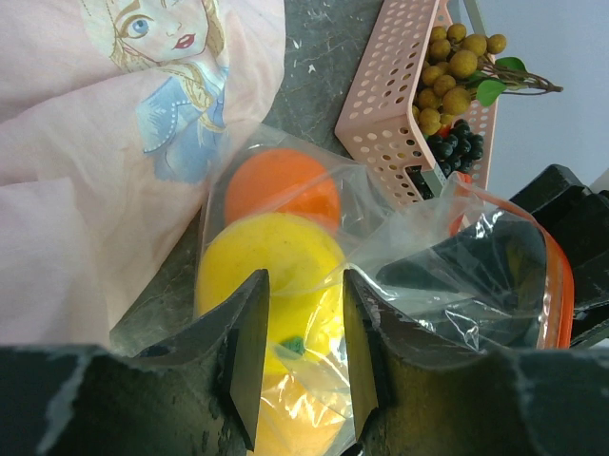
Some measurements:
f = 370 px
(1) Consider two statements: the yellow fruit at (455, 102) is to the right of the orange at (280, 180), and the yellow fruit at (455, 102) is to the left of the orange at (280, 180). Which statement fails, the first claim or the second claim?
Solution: The second claim
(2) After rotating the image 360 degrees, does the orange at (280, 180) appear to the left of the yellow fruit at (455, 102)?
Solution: Yes
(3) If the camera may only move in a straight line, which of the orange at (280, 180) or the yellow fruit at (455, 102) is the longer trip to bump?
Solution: The yellow fruit
